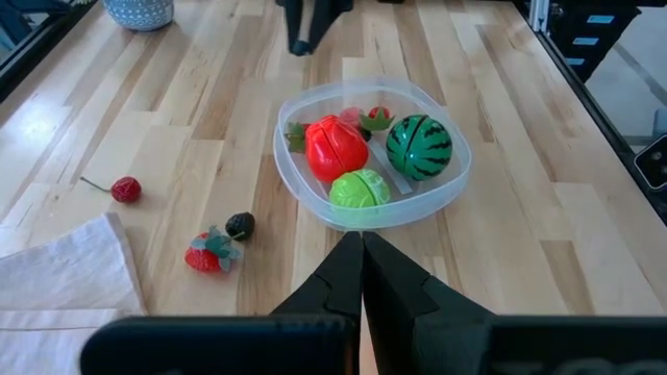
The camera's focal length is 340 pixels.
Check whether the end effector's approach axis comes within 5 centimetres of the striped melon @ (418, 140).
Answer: No
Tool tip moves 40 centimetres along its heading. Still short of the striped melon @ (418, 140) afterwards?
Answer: No
